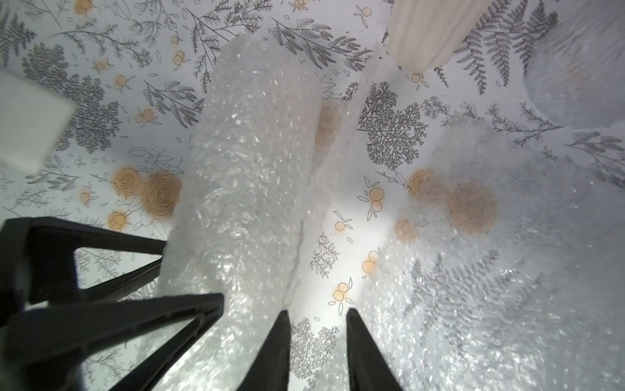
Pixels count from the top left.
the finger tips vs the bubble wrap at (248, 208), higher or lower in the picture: lower
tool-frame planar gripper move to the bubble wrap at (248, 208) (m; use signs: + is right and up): (-0.05, +0.02)
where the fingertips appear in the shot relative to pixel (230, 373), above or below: above
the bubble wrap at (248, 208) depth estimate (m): 0.15
